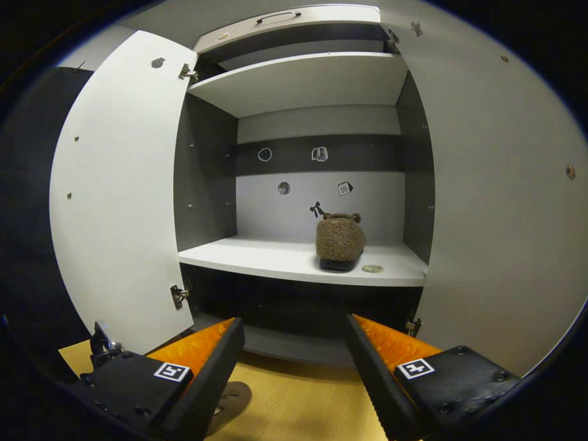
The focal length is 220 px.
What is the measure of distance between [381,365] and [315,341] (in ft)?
1.133

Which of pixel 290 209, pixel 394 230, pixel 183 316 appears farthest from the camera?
pixel 290 209

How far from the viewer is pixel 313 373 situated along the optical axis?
363 millimetres

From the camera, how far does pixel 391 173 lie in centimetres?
49.6

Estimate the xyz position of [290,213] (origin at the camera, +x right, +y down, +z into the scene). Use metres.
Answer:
(-0.011, -0.021, 0.585)

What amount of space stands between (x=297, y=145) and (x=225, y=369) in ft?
1.926

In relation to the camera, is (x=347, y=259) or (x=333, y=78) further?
(x=333, y=78)

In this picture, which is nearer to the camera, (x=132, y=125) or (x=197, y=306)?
(x=132, y=125)

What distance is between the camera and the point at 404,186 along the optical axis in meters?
0.489

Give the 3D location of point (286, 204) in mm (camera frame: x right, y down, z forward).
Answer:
(-20, -53, 584)

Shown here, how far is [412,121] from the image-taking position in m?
0.344

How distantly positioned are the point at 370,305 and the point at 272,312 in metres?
0.261

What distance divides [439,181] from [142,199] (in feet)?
1.539

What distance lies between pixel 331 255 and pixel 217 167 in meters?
0.419

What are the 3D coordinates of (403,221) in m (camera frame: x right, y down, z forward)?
(0.292, 0.002, 0.499)

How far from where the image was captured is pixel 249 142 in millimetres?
600

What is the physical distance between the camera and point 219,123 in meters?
0.517

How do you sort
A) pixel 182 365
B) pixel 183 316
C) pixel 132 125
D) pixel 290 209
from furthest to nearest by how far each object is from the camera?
pixel 290 209 → pixel 183 316 → pixel 132 125 → pixel 182 365

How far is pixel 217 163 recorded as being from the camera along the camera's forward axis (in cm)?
53.1

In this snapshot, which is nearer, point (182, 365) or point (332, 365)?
point (182, 365)

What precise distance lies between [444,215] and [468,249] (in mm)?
75

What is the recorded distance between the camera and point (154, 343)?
0.887 feet

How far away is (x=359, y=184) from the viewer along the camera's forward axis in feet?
1.717
